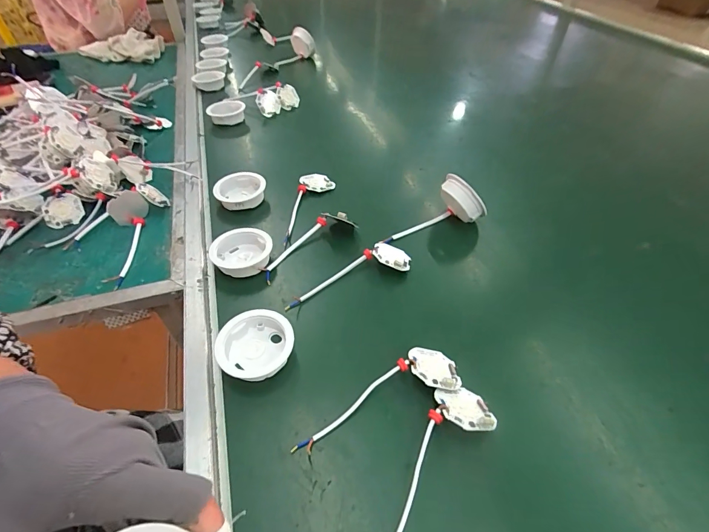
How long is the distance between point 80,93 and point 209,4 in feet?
2.892

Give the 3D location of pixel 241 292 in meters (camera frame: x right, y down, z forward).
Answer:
(-0.134, 0.032, 0.434)

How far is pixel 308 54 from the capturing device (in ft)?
3.289

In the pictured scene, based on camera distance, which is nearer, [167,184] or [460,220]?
[460,220]

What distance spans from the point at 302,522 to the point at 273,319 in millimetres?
175

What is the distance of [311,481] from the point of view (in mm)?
287

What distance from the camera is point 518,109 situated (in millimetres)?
990

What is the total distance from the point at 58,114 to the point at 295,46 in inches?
24.37

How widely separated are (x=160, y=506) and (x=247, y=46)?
132.7 cm

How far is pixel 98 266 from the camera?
0.473 m

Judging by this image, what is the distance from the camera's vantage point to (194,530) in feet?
0.585

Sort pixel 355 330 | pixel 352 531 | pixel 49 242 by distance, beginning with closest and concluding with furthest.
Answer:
1. pixel 352 531
2. pixel 355 330
3. pixel 49 242

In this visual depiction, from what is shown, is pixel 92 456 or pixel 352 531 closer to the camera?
pixel 92 456

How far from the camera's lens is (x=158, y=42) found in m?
1.002

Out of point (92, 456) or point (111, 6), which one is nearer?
point (92, 456)

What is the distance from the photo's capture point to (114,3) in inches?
40.61

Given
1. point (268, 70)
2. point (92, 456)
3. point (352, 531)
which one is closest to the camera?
point (92, 456)

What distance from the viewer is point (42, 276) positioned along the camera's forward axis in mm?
463

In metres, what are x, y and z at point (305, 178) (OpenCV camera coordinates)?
(-0.075, -0.134, 0.569)

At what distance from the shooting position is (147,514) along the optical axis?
0.576 feet

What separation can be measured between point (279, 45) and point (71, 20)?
604 mm

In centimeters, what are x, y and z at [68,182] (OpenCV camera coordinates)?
(-41.2, -11.9, 52.8)

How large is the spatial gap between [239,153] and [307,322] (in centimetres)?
41.2
